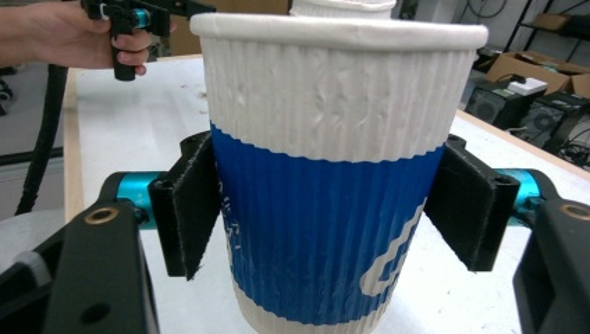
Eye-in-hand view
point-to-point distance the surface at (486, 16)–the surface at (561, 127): 82 inches.
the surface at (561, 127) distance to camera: 55 inches.
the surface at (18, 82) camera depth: 72 inches.
